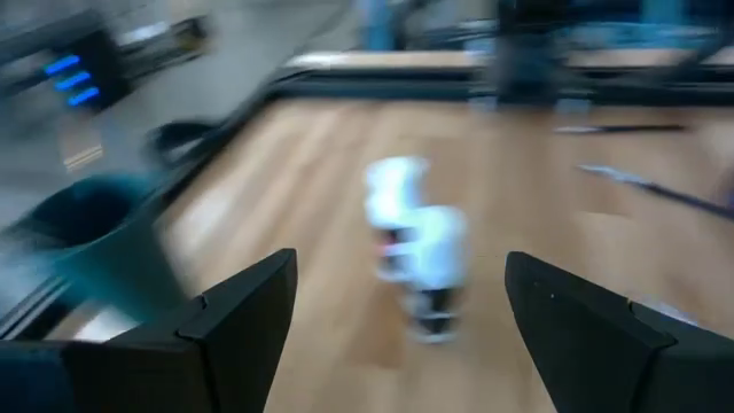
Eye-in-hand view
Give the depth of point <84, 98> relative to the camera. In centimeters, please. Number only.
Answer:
287.0
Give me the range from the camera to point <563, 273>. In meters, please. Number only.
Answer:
0.087
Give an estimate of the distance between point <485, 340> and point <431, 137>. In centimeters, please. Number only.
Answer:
26.5
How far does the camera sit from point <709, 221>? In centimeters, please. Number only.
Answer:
30.2
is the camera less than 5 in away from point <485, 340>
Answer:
no
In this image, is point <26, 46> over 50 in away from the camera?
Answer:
yes
